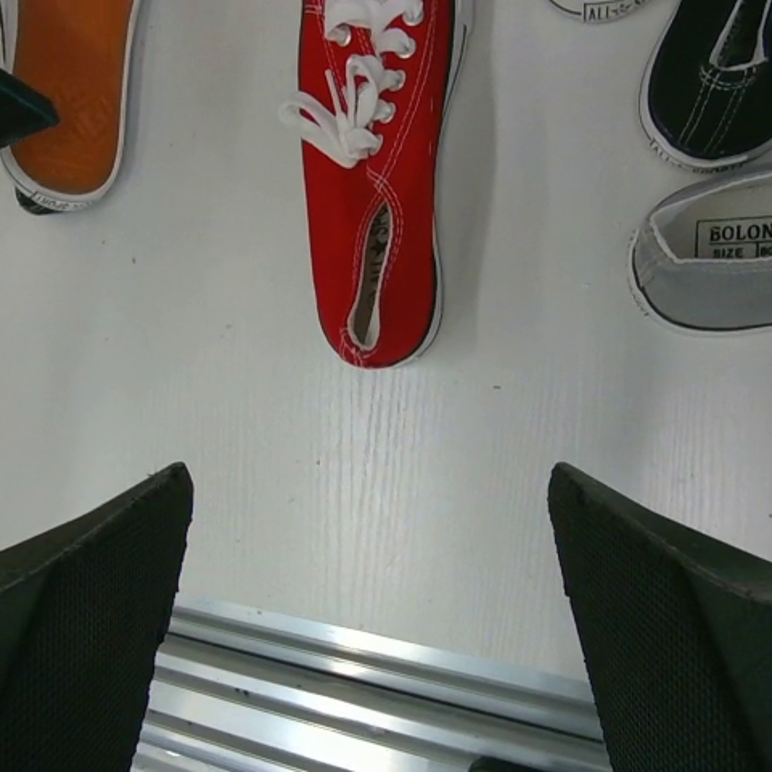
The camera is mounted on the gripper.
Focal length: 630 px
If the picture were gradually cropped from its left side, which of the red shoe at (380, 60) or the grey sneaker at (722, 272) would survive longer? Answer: The grey sneaker
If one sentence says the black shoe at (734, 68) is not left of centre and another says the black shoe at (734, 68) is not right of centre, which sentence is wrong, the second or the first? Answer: The second
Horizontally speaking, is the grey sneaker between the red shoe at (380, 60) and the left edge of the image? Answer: No
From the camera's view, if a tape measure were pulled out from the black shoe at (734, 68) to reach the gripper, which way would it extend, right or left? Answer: Left
